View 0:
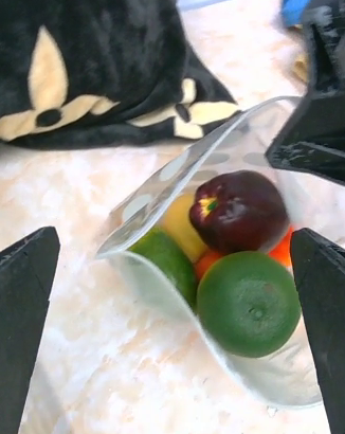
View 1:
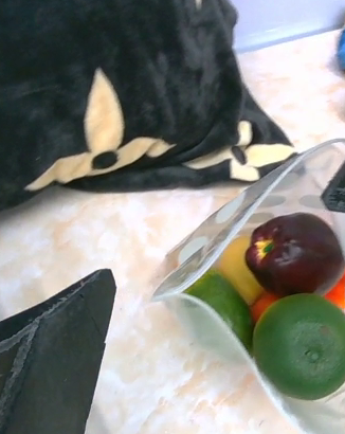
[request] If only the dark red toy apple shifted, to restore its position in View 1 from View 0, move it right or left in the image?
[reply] Right
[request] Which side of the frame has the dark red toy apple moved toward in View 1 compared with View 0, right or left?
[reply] Right
